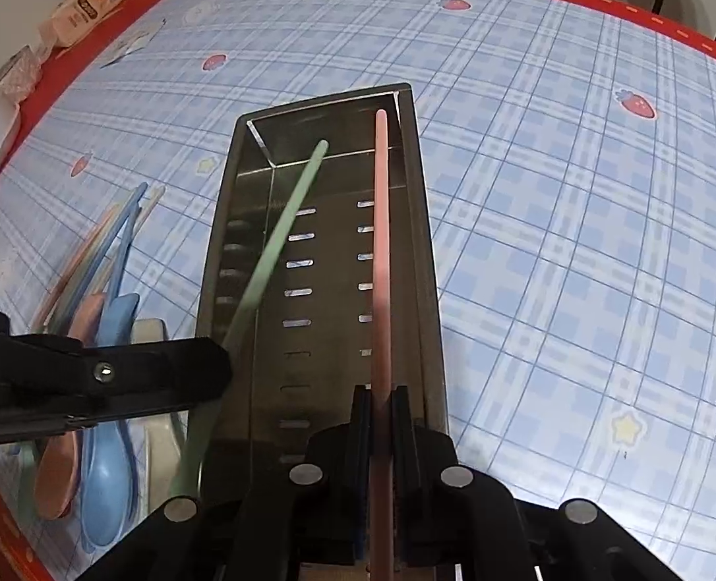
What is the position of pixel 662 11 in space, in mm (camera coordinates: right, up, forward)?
(756, 714, 616)

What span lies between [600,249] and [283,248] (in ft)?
0.533

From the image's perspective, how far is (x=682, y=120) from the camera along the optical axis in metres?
0.193

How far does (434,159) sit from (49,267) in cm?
30.5

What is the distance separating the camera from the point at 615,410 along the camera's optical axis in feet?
0.470

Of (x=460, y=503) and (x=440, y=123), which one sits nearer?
(x=460, y=503)

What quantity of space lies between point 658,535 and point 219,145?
0.340 meters

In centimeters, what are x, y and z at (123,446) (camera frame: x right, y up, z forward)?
(-12.2, -8.0, 17.4)

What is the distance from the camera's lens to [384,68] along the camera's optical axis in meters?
0.260

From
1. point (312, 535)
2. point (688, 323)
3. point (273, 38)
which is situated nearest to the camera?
point (312, 535)

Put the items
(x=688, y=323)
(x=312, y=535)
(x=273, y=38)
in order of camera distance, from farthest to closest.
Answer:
(x=273, y=38) → (x=688, y=323) → (x=312, y=535)

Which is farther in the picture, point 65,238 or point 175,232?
point 65,238

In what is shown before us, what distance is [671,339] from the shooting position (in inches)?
5.80

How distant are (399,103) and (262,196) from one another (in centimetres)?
8.8

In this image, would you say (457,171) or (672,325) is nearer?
(672,325)

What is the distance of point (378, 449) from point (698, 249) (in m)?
0.194

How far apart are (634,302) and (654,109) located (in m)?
0.154

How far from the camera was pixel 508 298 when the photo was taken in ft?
0.574

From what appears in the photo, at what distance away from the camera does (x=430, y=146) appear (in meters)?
0.220

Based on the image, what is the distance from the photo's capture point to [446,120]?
0.226 meters

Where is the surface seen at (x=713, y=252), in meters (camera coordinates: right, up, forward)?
(0.192, 0.021, 0.156)

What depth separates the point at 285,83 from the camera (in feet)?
0.903

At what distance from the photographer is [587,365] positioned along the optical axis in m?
0.154
